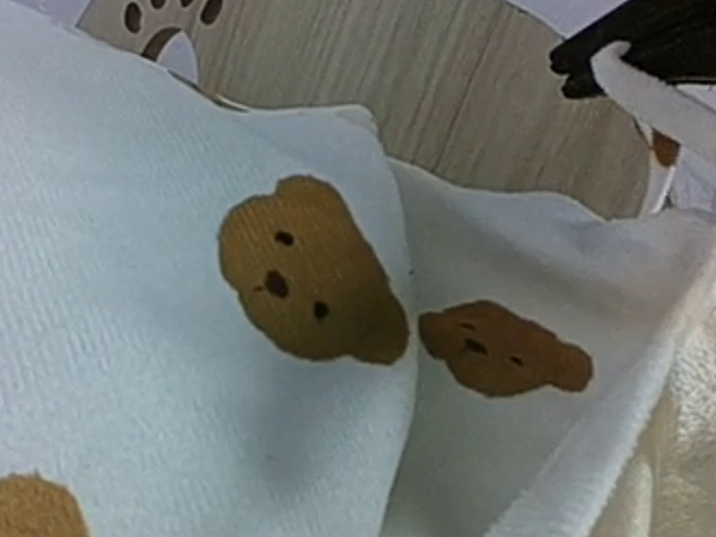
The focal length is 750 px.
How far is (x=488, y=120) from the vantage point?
0.268 meters

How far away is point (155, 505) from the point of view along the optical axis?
88 mm

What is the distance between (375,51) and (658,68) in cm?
14.9

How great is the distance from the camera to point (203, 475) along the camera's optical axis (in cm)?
9.5

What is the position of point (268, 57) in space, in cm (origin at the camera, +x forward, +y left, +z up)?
(32.3, 3.9, 9.5)

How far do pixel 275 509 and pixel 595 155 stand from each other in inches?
7.49

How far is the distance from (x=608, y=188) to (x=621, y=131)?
0.020 meters

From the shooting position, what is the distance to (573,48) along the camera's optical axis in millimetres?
181

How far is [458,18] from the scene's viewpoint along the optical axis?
10.65 inches

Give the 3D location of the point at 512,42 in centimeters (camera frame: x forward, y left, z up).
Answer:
(26.0, -5.6, 8.3)

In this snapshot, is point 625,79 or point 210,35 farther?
point 210,35

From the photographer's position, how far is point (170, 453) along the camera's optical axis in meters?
0.094

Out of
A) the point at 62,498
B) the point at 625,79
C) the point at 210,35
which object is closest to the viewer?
the point at 62,498

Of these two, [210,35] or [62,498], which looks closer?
[62,498]

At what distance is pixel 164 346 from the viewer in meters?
0.103

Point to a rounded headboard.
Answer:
(305, 31)

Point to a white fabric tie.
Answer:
(699, 114)

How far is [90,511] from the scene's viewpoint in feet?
0.265
